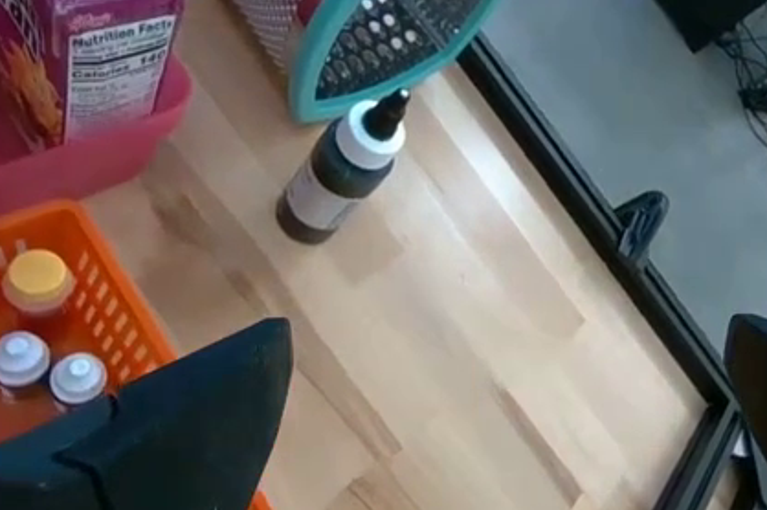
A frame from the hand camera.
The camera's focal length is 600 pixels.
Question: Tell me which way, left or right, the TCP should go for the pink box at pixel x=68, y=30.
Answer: left

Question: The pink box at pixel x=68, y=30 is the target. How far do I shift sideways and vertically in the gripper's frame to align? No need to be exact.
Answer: left by 0.13m; up by 0.05m

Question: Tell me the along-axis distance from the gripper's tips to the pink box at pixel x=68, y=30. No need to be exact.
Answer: 0.10m

